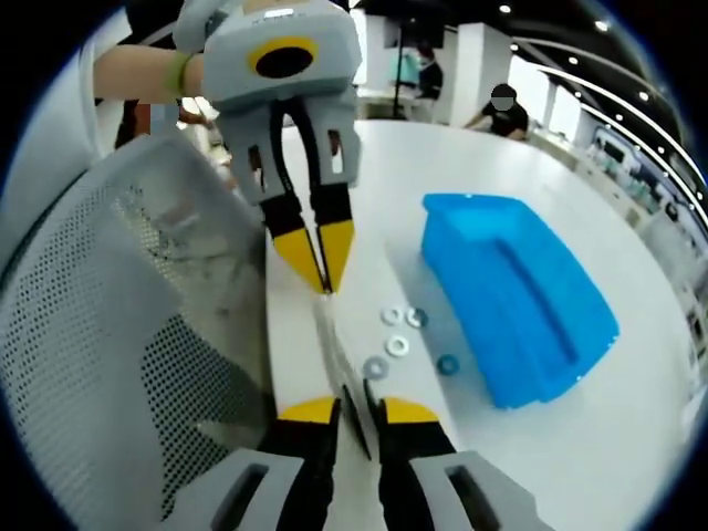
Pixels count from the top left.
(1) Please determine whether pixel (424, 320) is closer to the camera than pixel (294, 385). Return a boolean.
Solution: False
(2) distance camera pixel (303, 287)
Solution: 18.0 cm
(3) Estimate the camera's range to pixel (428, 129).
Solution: 56.6 cm
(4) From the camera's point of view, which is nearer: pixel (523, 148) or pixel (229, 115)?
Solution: Pixel (229, 115)
